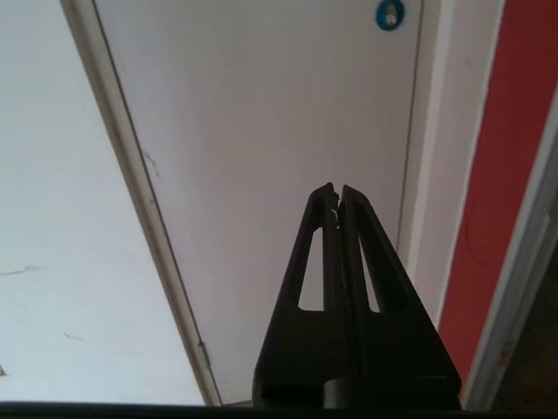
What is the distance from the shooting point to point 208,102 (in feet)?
2.133

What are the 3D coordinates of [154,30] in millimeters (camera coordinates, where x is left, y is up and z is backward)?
(189, 272, -588)

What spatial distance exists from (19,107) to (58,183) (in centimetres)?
13.2

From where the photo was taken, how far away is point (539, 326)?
2.348 feet

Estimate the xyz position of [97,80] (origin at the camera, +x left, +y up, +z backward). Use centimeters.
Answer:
(28.3, 20.3, -61.1)

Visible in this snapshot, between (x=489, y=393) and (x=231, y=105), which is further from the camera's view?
(x=489, y=393)

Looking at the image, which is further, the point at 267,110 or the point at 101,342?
the point at 101,342

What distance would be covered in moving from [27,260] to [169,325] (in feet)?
1.008

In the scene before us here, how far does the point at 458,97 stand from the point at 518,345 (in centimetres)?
52.1

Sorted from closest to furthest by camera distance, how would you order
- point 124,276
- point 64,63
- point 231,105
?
point 64,63, point 231,105, point 124,276

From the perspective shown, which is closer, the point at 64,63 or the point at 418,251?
the point at 64,63

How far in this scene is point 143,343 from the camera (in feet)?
2.888

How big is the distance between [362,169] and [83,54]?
1.653 ft

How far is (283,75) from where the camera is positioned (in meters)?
0.639

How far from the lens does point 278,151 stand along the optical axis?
0.707 m

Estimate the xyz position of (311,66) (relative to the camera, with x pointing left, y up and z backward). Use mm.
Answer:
(-54, 240, -634)

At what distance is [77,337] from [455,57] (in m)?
0.939

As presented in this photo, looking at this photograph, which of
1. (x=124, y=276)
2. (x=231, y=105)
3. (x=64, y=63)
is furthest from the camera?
(x=124, y=276)

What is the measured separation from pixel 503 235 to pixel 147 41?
2.258 feet

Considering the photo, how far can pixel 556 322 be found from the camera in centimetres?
71.6

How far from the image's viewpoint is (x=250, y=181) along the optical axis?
73.4 cm

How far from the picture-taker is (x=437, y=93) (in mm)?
663

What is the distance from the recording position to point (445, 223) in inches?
31.06
